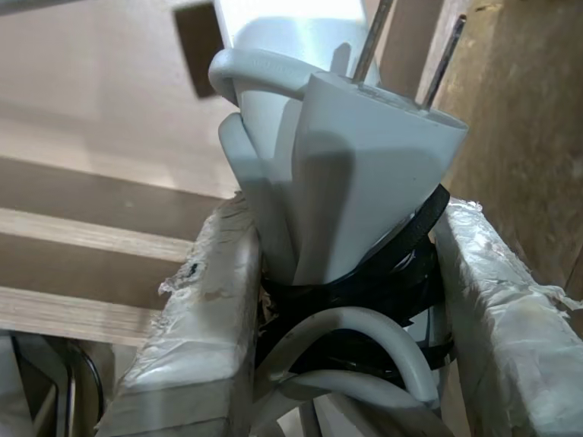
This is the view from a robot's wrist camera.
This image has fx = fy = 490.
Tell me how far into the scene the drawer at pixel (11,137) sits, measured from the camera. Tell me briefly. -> About 0.430 meters from the camera.
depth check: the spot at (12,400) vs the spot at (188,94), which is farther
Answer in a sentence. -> I think the spot at (12,400).
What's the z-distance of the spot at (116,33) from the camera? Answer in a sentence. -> I'd say 0.412 meters.
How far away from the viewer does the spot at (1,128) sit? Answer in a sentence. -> It's roughly 0.427 meters from the lens.
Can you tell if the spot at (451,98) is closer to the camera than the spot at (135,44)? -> No.
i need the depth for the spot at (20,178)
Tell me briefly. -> Close to 0.401 meters.
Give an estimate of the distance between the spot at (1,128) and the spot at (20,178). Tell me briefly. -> Roughly 0.060 meters in a straight line.
